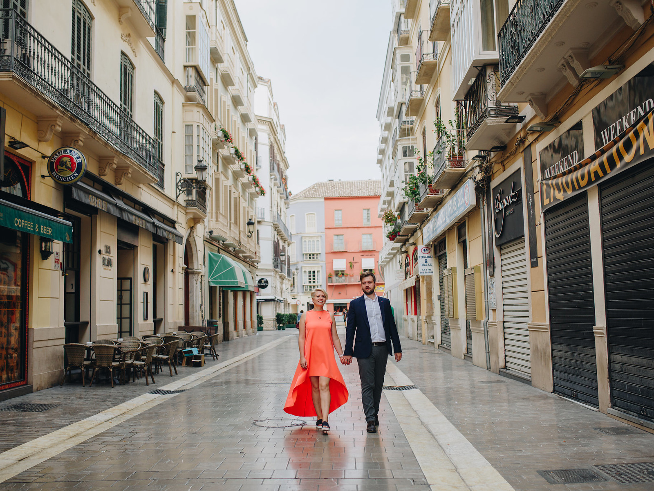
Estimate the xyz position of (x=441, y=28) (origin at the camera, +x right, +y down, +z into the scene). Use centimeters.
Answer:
(314, -594, 1552)

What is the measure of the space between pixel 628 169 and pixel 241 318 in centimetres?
2959

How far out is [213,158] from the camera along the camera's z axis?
2595 cm

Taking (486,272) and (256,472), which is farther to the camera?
(486,272)

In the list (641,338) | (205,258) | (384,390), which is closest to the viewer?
(641,338)

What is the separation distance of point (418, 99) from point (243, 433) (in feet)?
56.4

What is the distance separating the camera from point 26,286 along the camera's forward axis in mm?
10250

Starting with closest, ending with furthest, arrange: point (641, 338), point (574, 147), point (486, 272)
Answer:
point (641, 338), point (574, 147), point (486, 272)

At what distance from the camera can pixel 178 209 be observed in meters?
19.7

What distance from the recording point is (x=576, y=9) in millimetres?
6722

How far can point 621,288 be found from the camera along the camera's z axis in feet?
22.7

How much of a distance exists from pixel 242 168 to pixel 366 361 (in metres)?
27.0

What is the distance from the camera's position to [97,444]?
6.24 metres

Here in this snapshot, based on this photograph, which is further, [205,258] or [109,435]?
[205,258]

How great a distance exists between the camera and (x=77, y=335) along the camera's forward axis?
1276 cm

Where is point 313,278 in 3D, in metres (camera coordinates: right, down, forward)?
(-1.65, 4.09, 70.30)

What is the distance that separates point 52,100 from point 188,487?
815cm

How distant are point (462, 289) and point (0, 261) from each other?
11.8 m

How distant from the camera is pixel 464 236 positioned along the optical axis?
52.7 ft

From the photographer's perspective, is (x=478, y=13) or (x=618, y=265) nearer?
(x=618, y=265)

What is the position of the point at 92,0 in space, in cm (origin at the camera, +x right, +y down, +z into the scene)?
(-545, -568, 1308)

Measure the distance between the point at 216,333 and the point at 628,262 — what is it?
13.6m

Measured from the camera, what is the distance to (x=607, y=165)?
696 cm
